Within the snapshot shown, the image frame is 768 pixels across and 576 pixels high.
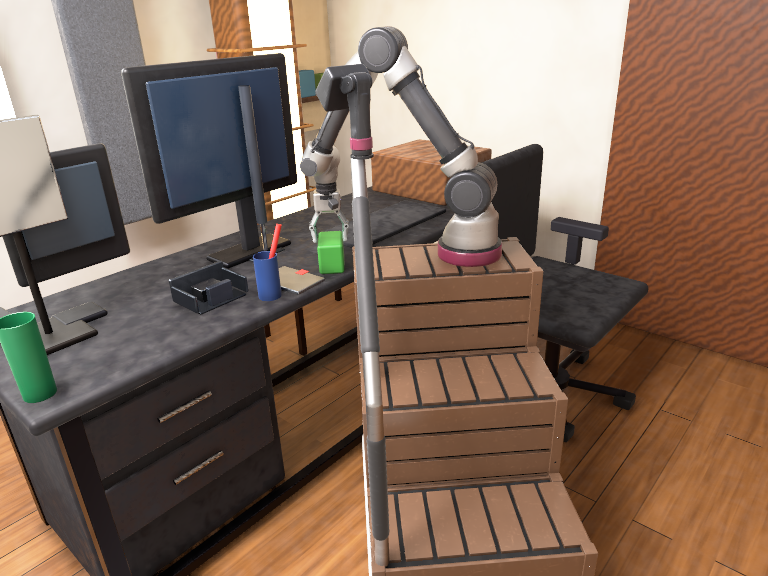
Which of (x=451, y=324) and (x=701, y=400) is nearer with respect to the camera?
(x=451, y=324)

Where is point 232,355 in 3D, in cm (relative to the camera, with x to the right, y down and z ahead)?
(-44.5, 19.8, 170.1)

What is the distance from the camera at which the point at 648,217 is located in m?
2.69

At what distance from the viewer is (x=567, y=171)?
114.31 inches

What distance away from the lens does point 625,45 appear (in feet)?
8.20

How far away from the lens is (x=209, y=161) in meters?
1.78

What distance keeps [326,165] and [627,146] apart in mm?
1638

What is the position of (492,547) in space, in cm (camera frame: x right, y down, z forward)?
(24.3, 58.2, 129.8)

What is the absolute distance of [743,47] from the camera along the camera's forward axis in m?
2.23

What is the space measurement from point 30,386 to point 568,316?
165.3cm

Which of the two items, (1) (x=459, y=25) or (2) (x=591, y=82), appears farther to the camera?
(1) (x=459, y=25)

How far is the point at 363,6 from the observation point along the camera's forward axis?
3377 mm

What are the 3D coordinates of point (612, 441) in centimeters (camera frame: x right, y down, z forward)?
(86.1, 57.8, 218.0)

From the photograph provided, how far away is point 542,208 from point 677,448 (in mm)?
1398

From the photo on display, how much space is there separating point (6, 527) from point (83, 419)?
2.782ft

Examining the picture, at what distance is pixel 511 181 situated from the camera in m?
2.24

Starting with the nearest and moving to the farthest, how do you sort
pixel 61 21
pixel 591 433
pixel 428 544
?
pixel 428 544, pixel 591 433, pixel 61 21

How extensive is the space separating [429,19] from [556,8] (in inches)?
28.77

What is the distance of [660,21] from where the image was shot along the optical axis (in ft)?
7.82

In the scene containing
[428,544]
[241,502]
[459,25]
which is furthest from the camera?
[459,25]

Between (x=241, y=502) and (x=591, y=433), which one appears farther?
(x=591, y=433)

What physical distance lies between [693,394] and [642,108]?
125.0 centimetres

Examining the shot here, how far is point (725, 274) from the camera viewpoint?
2.56 metres
